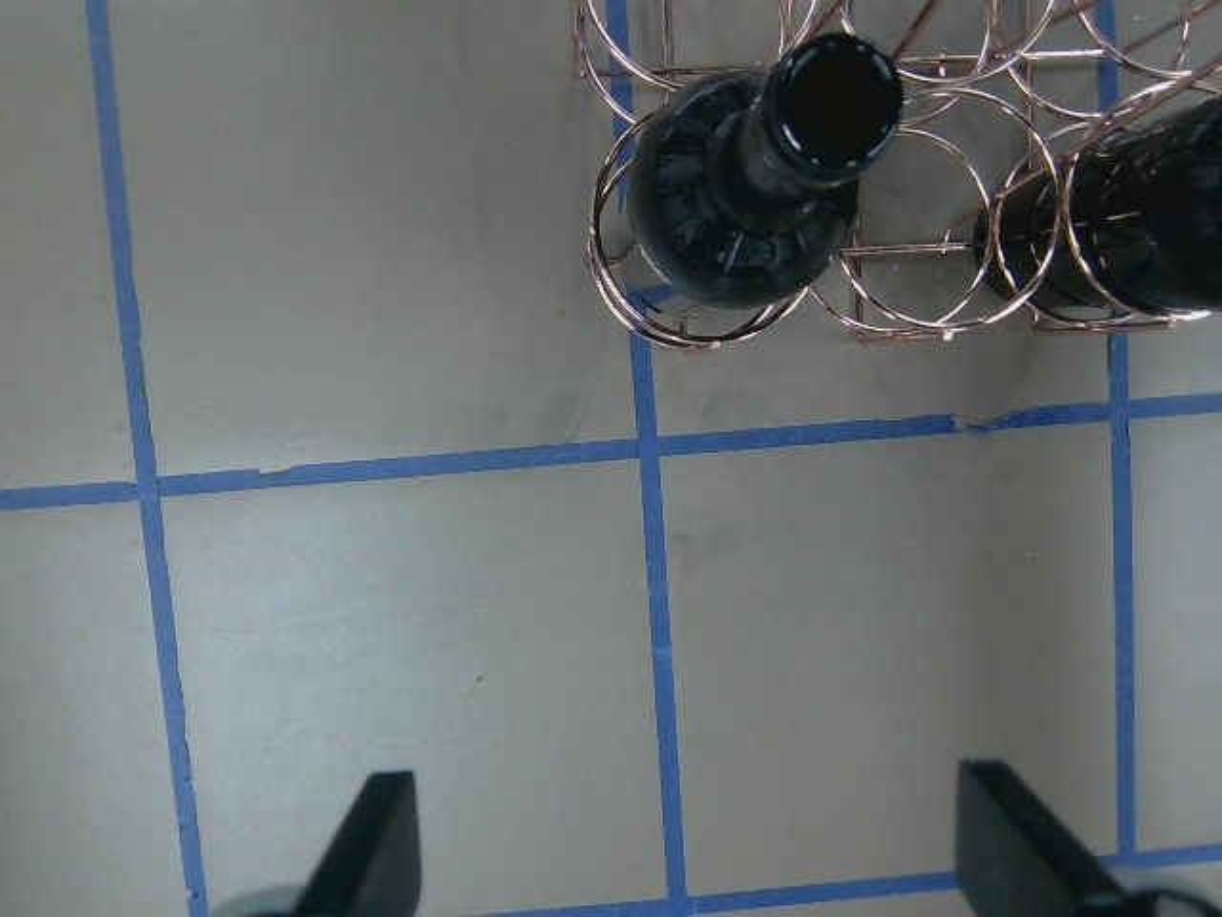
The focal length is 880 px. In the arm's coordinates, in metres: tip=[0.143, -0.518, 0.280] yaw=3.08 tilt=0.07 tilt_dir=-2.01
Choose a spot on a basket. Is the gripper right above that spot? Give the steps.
Basket: at (917, 287)
Going straight down, the gripper lands at: (627, 558)
Offset right in the picture: about 0.144 m
Offset up in the picture: about 0.132 m
Picture right, in the arm's axes = (cos(yaw), sin(yaw)) = (cos(3.08), sin(3.08)) = (-0.998, 0.062)
Picture up, in the arm's axes = (-sin(yaw), cos(yaw)) = (-0.062, -0.998)
Move = offset right * picture right + offset up * picture up = 0.144 * (-0.998, 0.062) + 0.132 * (-0.062, -0.998) = (-0.152, -0.123) m
Goal = tip + move = (0.143, -0.518) + (-0.152, -0.123) = (-0.009, -0.641) m
Distance to move = sqrt((-0.152)^2 + (-0.123)^2) = 0.196 m
Lined up (within 0.02 m)? 0.196 >= 0.02, so no
